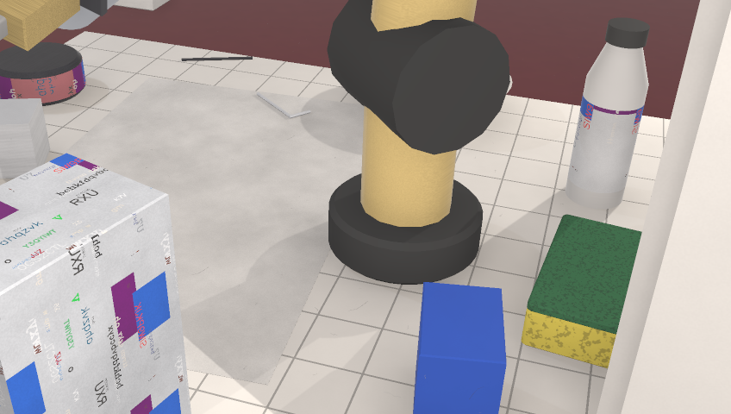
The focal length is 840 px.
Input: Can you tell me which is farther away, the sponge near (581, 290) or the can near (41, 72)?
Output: can
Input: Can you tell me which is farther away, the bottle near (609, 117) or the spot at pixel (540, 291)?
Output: bottle near (609, 117)
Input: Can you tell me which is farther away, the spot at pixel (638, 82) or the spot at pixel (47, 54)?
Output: spot at pixel (47, 54)
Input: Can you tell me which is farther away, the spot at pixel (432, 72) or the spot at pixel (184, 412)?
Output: spot at pixel (432, 72)
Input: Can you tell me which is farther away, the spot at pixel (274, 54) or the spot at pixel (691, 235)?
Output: spot at pixel (274, 54)
